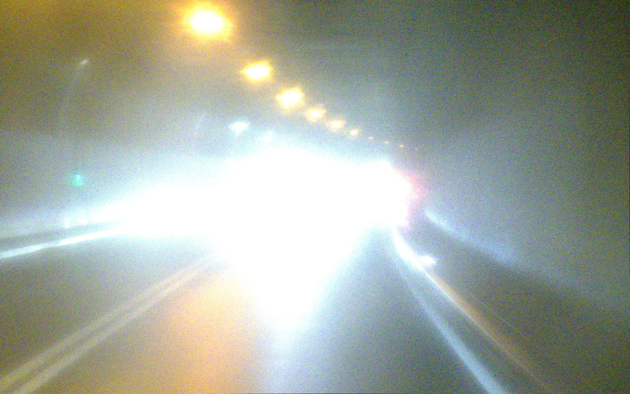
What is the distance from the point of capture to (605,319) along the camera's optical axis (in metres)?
11.1

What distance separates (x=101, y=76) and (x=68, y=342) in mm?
22439

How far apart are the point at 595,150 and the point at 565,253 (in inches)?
73.9

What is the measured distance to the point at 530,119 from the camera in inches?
676

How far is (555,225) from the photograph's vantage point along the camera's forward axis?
15081 millimetres

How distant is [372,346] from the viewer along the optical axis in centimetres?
1065

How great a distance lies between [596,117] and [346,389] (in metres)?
5.84

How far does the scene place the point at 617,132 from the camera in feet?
39.2

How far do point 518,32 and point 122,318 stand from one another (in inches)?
314

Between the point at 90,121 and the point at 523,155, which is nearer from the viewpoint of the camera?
the point at 523,155

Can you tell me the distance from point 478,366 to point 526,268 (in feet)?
23.9

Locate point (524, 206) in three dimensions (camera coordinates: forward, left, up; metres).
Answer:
(17.79, -3.34, -0.20)

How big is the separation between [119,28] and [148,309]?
14.0m

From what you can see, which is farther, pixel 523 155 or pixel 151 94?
pixel 151 94

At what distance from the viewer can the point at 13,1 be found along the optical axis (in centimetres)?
2138

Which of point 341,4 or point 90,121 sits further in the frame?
point 90,121

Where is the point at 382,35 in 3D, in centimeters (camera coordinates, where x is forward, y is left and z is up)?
(2769, -171, 385)

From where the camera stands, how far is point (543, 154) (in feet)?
53.1

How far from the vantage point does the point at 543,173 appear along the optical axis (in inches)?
632

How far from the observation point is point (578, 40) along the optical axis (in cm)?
1330

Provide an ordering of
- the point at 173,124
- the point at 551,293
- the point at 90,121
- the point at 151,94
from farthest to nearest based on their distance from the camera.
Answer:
the point at 173,124
the point at 151,94
the point at 90,121
the point at 551,293

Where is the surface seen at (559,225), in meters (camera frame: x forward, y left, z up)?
(14.63, -3.22, -0.41)

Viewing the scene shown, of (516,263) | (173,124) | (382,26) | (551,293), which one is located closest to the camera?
(551,293)
